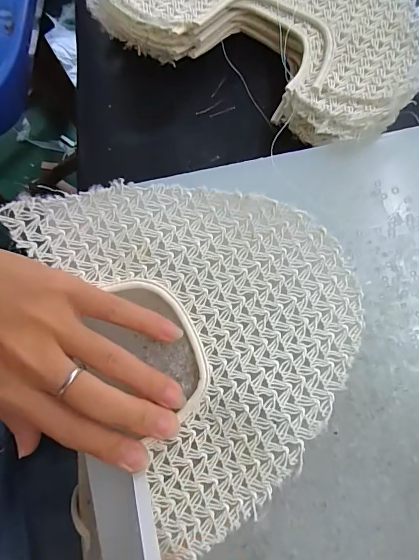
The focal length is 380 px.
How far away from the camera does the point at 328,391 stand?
0.201m

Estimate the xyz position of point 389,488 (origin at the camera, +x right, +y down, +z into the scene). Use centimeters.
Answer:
(10.1, 11.6, 21.2)

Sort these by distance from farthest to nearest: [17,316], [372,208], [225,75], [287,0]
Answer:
[225,75]
[287,0]
[372,208]
[17,316]

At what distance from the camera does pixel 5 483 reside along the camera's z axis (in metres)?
0.360

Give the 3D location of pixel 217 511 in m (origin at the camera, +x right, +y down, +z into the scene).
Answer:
(0.005, 0.121, 0.204)

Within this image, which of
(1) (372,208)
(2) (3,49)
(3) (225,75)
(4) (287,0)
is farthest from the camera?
(2) (3,49)

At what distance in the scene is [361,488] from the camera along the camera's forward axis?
0.695 ft

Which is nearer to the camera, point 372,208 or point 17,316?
point 17,316

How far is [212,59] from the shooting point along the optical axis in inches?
11.76

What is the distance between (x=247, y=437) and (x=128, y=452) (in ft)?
0.207

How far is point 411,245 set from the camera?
0.231m

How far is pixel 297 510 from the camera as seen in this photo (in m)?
0.210

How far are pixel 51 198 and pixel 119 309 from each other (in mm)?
77

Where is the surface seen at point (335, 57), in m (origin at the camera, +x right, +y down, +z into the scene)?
(0.087, -0.152, 0.256)

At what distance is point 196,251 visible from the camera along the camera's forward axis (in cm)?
22.4

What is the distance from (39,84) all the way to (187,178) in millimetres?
614

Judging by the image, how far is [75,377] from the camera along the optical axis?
0.186 meters

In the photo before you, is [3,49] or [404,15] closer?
[404,15]

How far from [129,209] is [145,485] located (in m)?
0.151

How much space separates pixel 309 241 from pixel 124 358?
12.0cm

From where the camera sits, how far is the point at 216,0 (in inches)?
10.39

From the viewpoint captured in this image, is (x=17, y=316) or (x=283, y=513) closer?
(x=17, y=316)

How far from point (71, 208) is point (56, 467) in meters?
0.282
